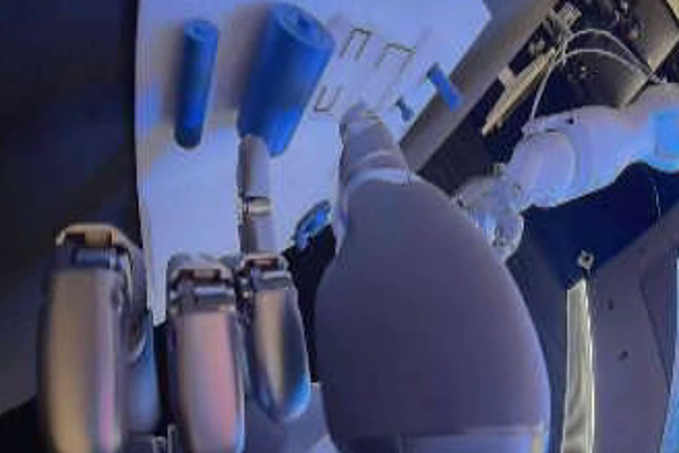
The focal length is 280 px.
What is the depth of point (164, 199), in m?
0.17
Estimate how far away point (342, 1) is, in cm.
14.0
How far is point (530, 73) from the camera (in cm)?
116.5
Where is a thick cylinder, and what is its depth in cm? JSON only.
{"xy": [286, 73], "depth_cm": 12.3}
